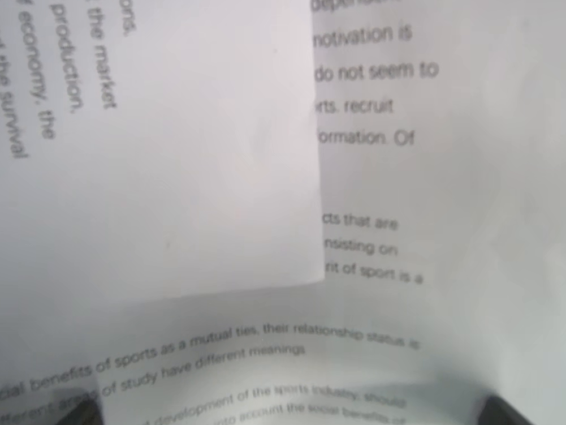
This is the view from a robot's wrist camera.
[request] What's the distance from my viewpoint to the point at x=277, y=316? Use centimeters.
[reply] approx. 11.0 cm
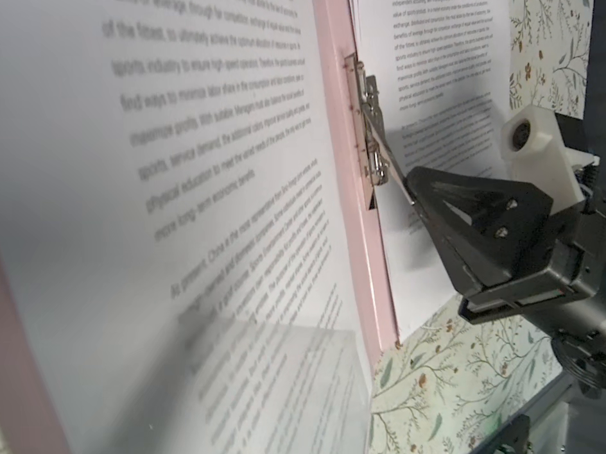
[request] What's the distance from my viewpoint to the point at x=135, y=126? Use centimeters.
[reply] approx. 8.3 cm
